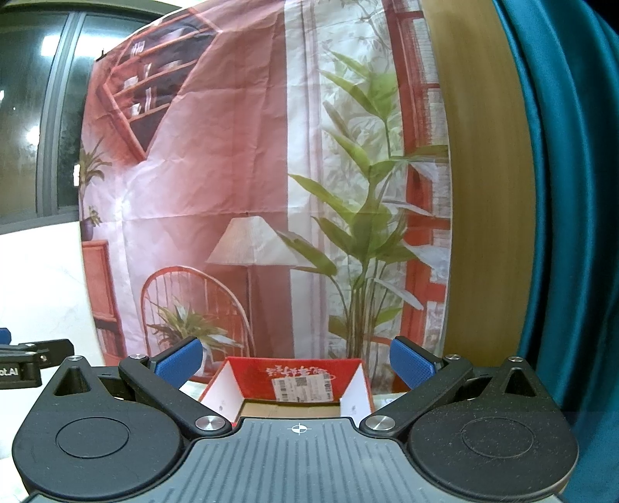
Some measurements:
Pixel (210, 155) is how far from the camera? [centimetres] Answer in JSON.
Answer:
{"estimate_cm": 71.6}
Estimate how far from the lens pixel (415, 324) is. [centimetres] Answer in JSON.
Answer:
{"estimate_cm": 68.0}
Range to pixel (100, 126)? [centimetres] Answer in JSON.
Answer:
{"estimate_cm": 80.6}
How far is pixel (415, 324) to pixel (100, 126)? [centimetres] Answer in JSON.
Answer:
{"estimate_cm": 126.0}
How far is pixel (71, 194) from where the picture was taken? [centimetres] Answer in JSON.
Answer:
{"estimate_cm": 99.4}
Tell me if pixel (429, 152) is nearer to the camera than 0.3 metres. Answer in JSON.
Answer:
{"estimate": false}
